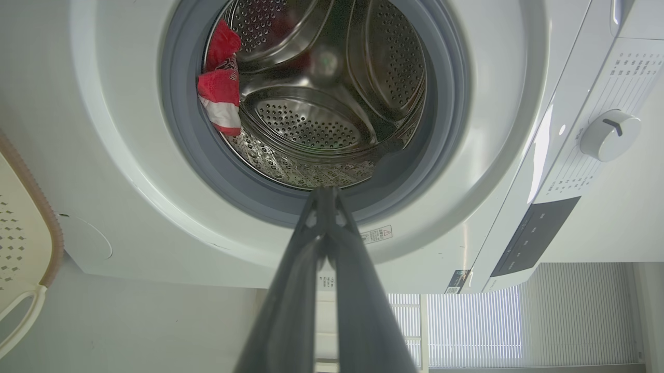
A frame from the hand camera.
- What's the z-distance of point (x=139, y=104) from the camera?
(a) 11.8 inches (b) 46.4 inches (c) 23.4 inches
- a
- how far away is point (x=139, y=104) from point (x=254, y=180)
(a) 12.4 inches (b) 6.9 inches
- b
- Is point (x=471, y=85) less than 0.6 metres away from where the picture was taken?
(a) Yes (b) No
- a
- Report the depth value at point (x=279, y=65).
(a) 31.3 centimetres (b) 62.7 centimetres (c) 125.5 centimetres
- b
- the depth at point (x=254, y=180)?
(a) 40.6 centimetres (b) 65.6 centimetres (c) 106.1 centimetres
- a
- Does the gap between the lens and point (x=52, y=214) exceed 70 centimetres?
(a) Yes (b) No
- b
